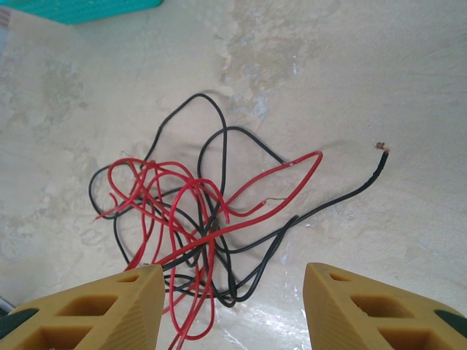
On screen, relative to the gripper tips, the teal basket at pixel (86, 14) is higher.
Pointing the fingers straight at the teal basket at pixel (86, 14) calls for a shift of 7.6 in to the left and 3.6 in up.
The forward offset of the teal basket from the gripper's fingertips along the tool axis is 13.9 in.
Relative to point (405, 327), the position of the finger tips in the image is higher.
